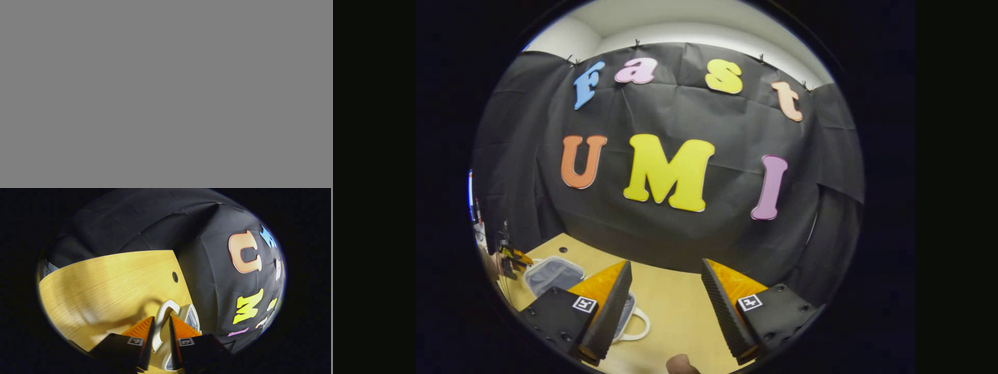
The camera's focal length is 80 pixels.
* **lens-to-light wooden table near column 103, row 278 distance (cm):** 9
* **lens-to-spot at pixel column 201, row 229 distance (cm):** 31
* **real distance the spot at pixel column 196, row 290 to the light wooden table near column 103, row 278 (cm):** 47
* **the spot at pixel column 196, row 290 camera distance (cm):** 46
